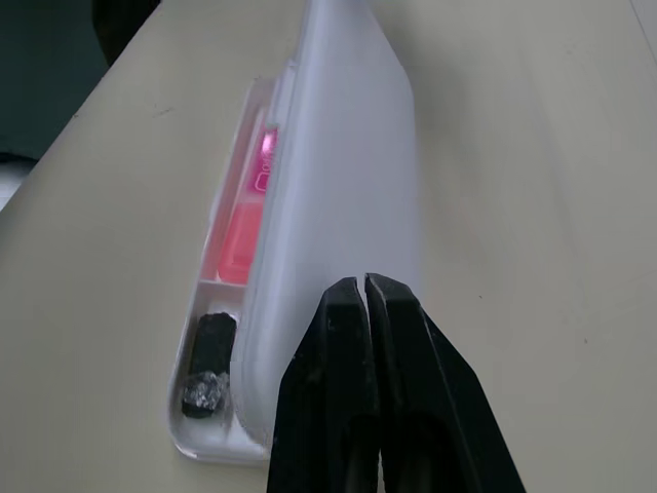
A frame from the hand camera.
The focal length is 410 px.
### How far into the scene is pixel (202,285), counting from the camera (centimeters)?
17.0 centimeters or so.

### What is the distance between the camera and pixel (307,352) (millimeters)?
Depth: 70 millimeters.

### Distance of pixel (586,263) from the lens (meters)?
Somewhere near 0.215 meters.

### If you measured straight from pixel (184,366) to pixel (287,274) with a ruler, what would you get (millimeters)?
I'd say 87 millimeters.

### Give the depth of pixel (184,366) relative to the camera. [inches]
The depth is 6.2 inches.

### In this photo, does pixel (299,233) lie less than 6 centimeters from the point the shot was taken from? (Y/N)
N.

